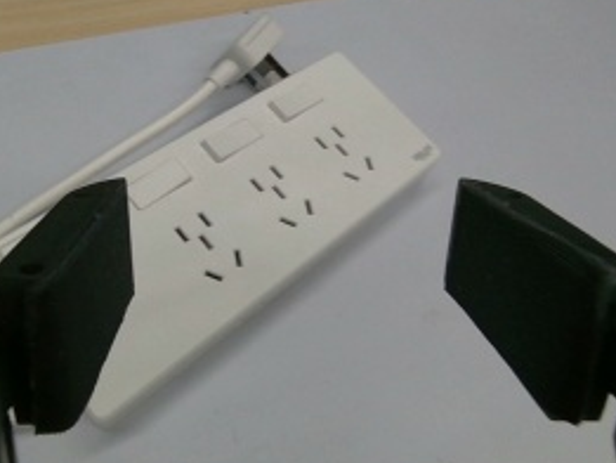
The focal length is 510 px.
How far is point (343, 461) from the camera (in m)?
0.214
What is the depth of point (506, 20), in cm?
37.5
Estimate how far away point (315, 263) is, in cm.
23.7
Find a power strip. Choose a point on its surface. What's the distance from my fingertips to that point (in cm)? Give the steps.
Where the fingertips would meet: pixel (303, 239), depth ≈ 11.2 cm
Power strip: pixel (263, 185), depth ≈ 24.3 cm
Ahead = object depth − fingertip depth = 24.3 − 11.2 = 13.1 cm
Right of the fingertips ≈ -0.7 cm
Down from the fingertips ≈ -1.8 cm
Straight-line distance = √(ahead² + right² + down²) = √(13.1² + (-0.7)² + (-1.8)²) = 13.2 cm
